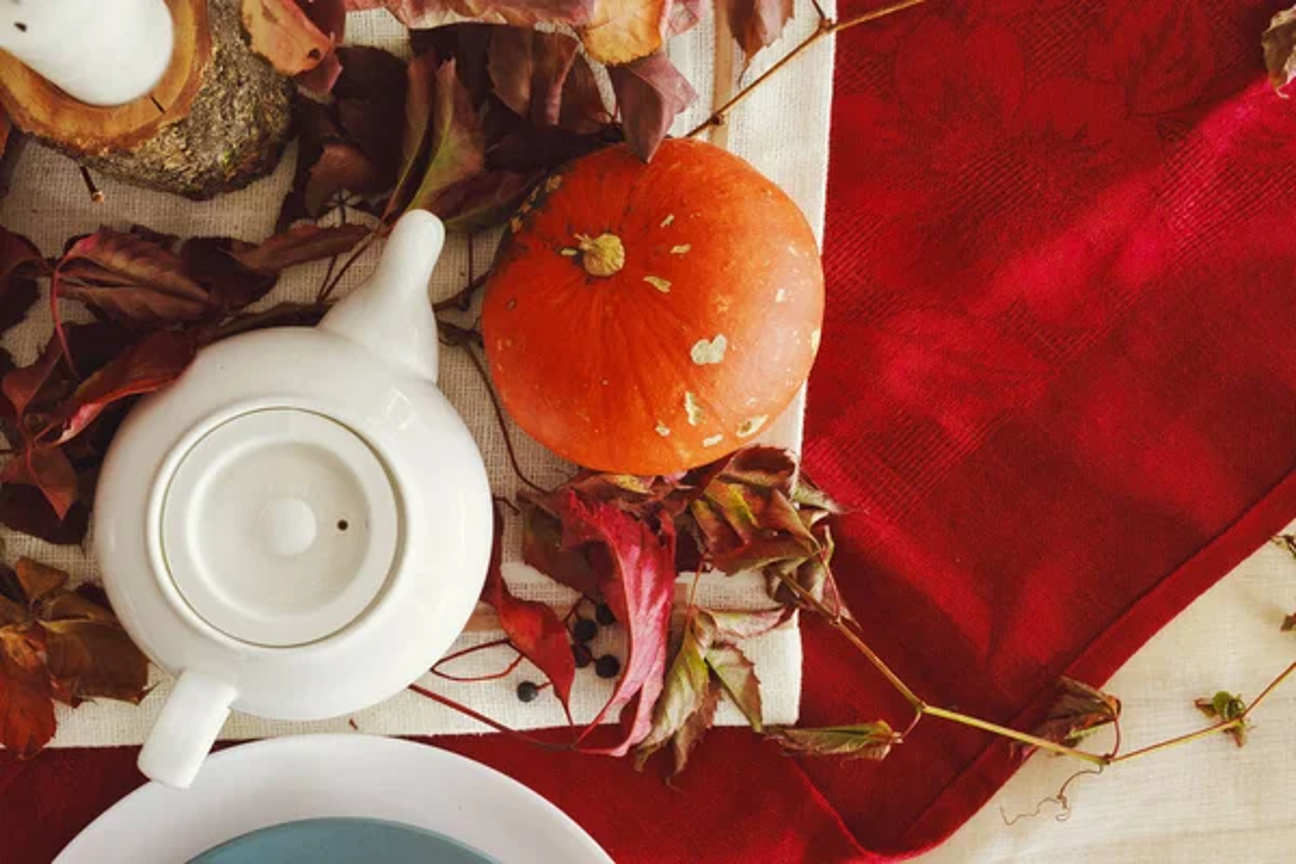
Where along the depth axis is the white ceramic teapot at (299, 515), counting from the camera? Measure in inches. The white ceramic teapot at (299, 515) sits about 26.7 inches away.
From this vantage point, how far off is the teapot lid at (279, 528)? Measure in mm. About 677 millimetres from the camera.
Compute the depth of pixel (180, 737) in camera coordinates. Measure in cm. Depth: 68.2 centimetres.
